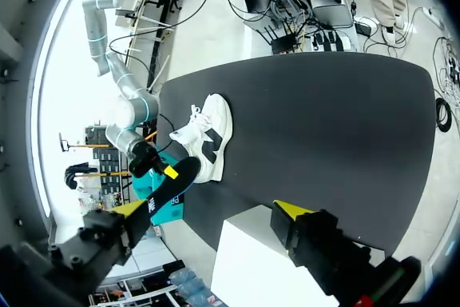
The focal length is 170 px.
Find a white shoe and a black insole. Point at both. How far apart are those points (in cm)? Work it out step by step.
White shoe: at (206, 127), depth ≈ 49.7 cm
Black insole: at (163, 197), depth ≈ 45.7 cm
Offset across the image ≈ 23.8 cm
Depth offset = 49.7 - 45.7 = 4.0 cm
Straight-line distance = √(offset across the image² + depth offset²) = √(23.8² + 4.0²) = 24.1 cm
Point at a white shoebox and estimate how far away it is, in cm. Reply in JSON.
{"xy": [256, 280], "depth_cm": 25.4}
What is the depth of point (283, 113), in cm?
37.5
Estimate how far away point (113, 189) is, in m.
2.718
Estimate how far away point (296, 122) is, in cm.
34.9
